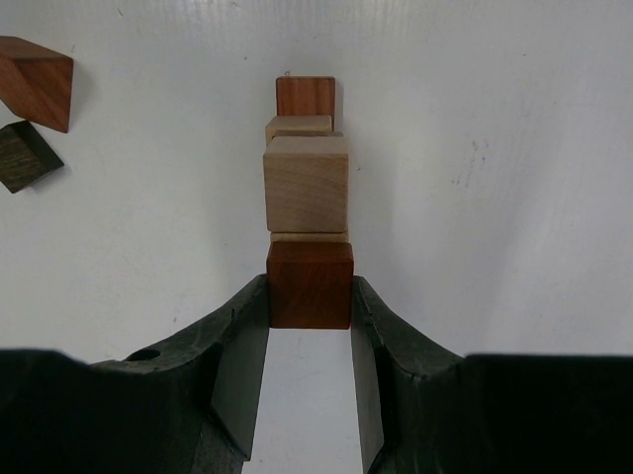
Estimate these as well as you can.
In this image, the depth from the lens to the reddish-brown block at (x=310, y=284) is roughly 13.8 cm.
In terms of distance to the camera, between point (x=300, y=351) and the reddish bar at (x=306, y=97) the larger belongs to point (x=300, y=351).
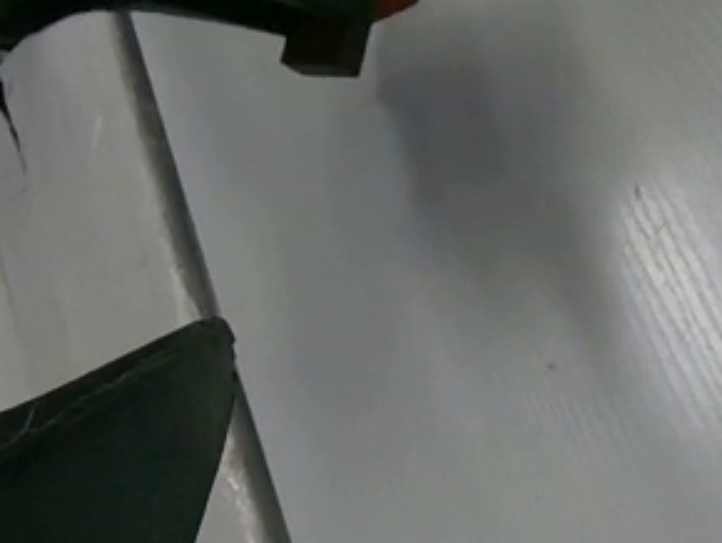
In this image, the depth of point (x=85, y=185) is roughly 53.8 cm.
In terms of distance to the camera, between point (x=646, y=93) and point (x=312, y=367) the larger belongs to point (x=312, y=367).
